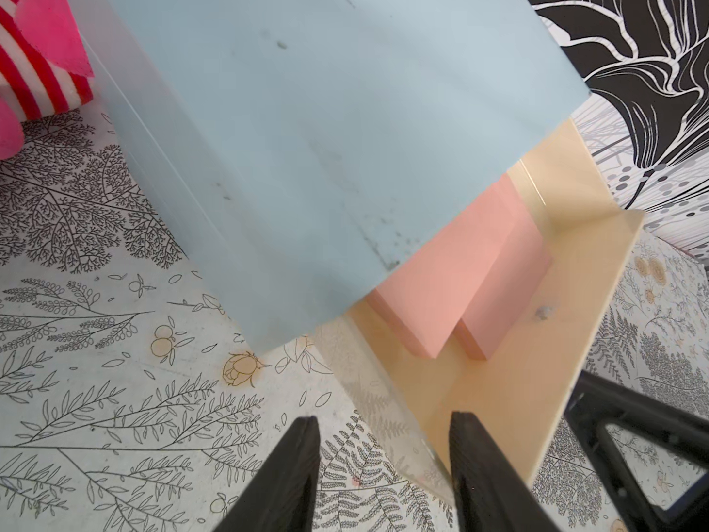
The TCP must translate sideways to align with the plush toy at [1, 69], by 17 cm to the left.
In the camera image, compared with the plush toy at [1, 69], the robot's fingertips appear lower.
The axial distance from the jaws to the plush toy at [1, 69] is 10 cm.
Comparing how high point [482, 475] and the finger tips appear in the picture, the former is lower.
